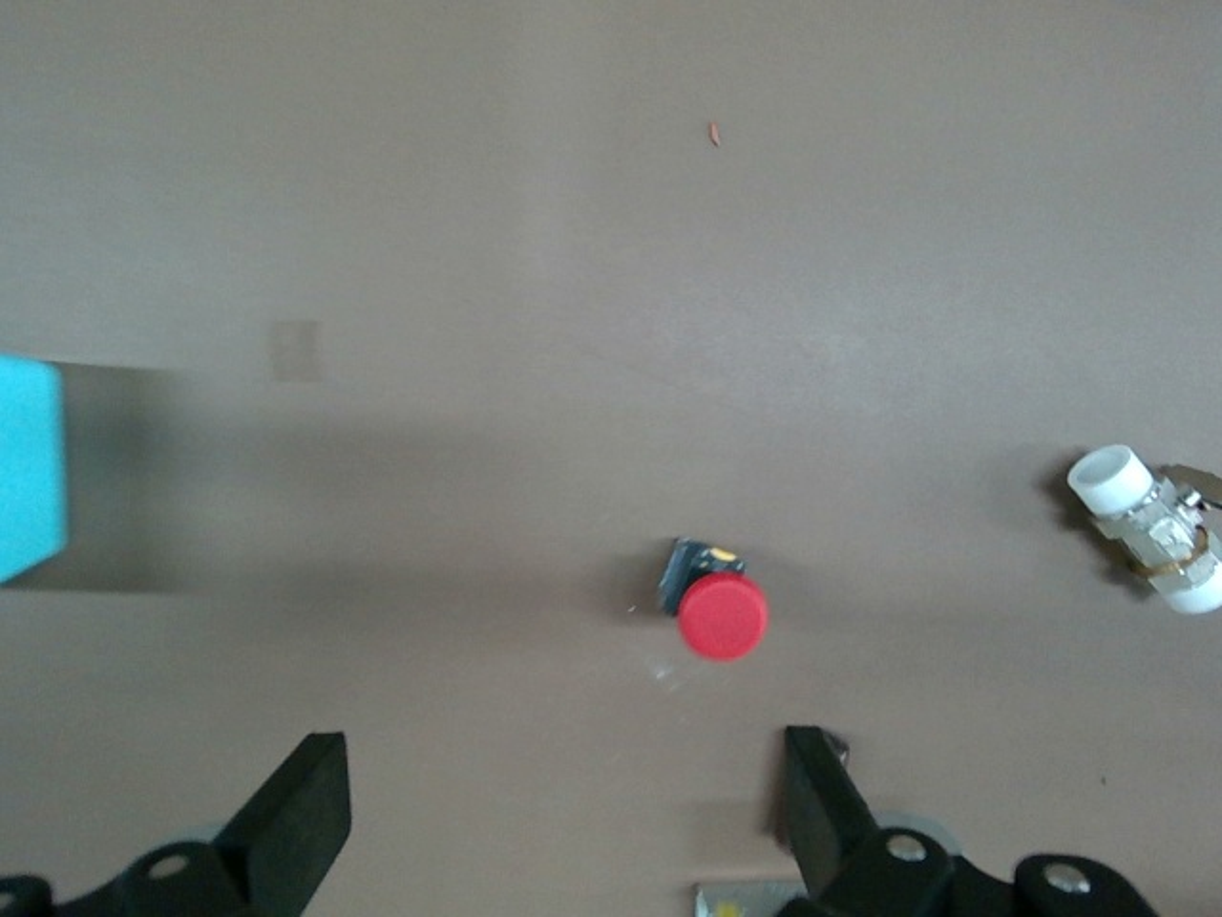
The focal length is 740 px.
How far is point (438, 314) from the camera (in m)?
0.361
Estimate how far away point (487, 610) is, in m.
0.379
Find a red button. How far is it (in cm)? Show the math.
Pixel: (722, 610)
Edges: (678, 617), (766, 617)
Apparent span = 766 − 678 = 88 px
Real span ≈ 3.8 cm
Distance from the camera = focal length × real span ÷ apparent span = 740 × 3.8 ÷ 88 = 32.0 cm
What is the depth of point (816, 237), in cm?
37.3
